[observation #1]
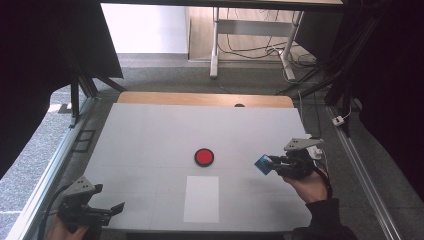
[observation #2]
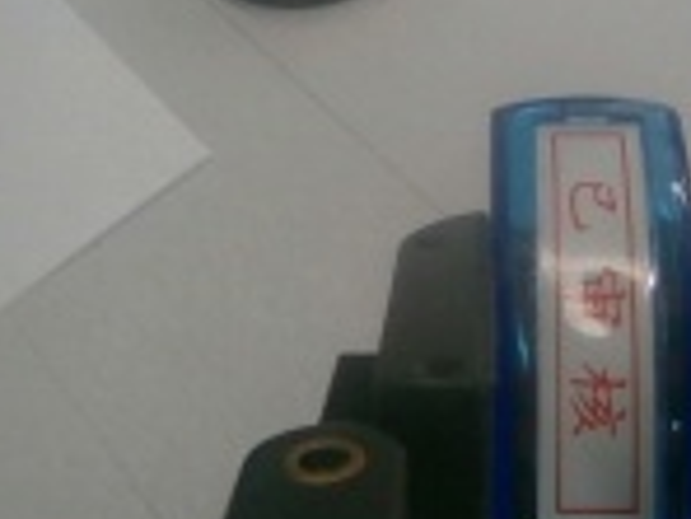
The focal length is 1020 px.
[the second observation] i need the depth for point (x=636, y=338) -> Looking through the camera, point (x=636, y=338) is about 9.1 centimeters away.
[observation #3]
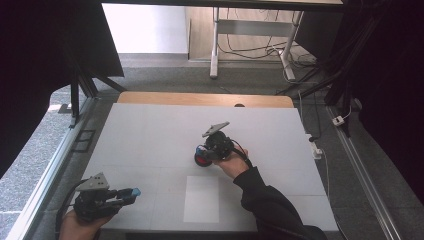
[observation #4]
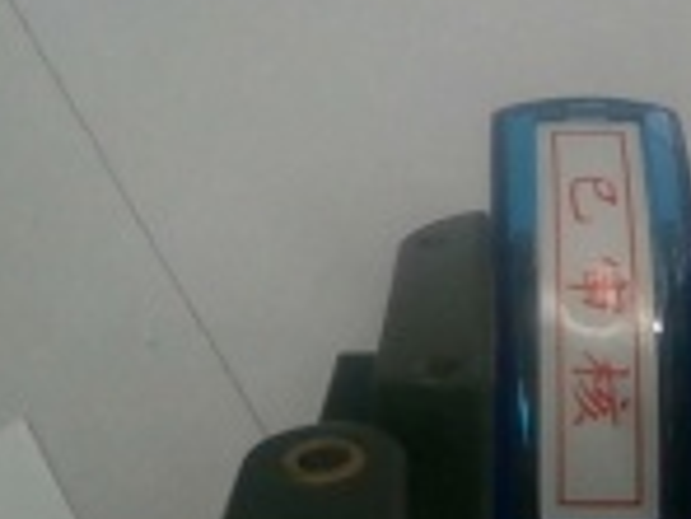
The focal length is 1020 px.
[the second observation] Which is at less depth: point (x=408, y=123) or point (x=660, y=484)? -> Of point (x=408, y=123) and point (x=660, y=484), the shallower in depth is point (x=660, y=484).
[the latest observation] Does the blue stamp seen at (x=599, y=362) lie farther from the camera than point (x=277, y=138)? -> No
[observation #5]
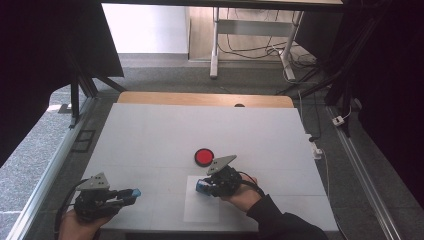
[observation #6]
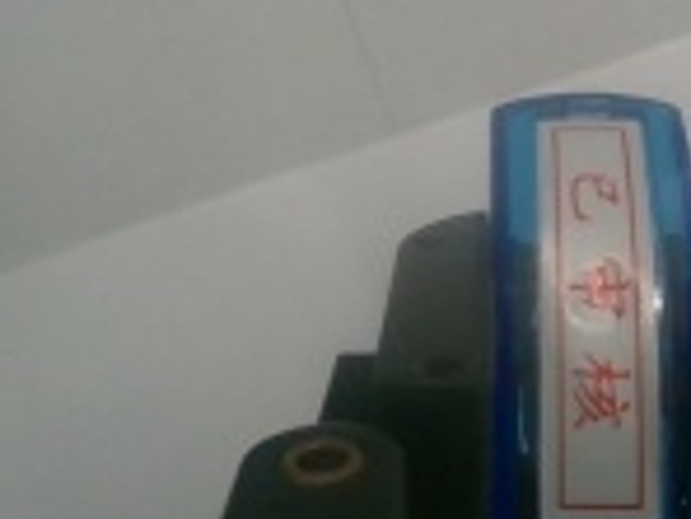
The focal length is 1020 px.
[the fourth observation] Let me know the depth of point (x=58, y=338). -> In camera coordinates, point (x=58, y=338) has a depth of 17.2 centimeters.
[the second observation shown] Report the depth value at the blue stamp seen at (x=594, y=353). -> Measured from the camera, the blue stamp seen at (x=594, y=353) is 9.1 centimeters away.
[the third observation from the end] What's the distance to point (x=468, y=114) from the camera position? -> From the look of it, point (x=468, y=114) is 17.5 centimeters from the camera.
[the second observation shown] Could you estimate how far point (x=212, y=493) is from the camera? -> Point (x=212, y=493) lies at roughly 22.2 centimeters from the camera.
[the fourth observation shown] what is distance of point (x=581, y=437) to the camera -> The camera's distance to point (x=581, y=437) comes out to 8.9 centimeters.
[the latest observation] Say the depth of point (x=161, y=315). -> From where the picture was taken, point (x=161, y=315) is about 16.5 centimeters away.
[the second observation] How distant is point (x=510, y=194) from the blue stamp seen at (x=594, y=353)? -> Point (x=510, y=194) lies at a distance from the blue stamp seen at (x=594, y=353) of about 2.0 centimeters.
